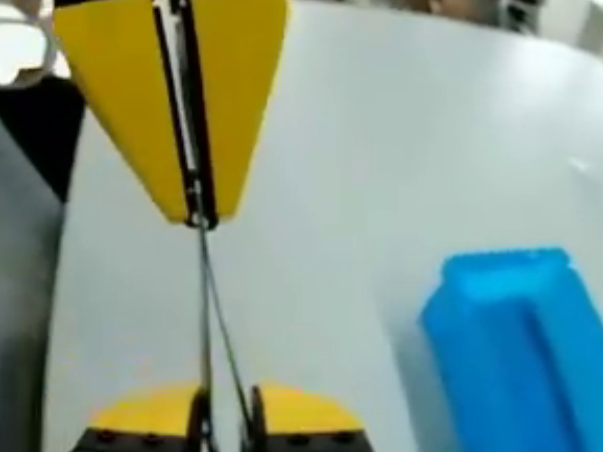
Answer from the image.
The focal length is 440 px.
- Tell me the distance from the camera to the point at [266, 438].
- I'd say 84 mm.
- What's the distance from my viewpoint to the point at [197, 317]?
- It's about 268 mm away.
- In this picture, how far from the camera is the point at [155, 57]?
- Approximately 77 mm.
- Is the point at [276, 357] more distant from the camera than 370 mm? (Y/N)
- N
- Looking at this photo, is the point at [316, 228] or the point at [576, 223] farther from where the picture was taken?
- It's the point at [576, 223].
- How far into the scene is the point at [161, 98], counting from the camera?
- Approximately 80 mm.
